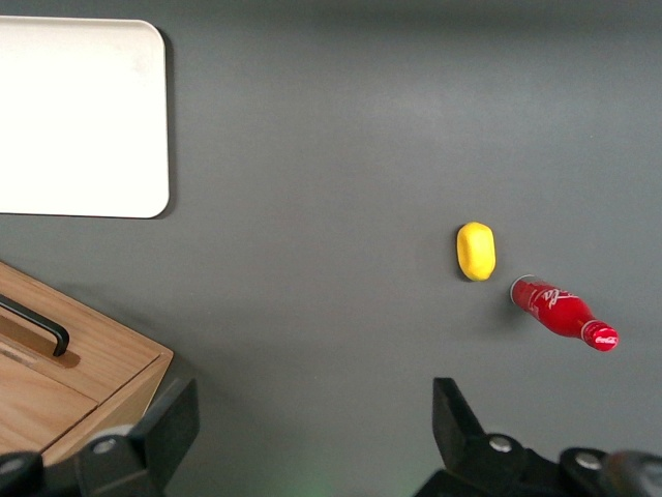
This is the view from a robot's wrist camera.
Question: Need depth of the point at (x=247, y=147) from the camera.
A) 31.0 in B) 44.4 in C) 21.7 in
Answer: C

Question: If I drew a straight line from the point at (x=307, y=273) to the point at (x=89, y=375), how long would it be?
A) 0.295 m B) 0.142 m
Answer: A

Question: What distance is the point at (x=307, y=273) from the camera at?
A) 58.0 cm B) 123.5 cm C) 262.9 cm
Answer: A

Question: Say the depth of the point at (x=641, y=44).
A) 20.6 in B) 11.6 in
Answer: A

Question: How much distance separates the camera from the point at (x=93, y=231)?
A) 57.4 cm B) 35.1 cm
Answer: A

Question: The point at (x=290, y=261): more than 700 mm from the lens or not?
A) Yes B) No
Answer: B

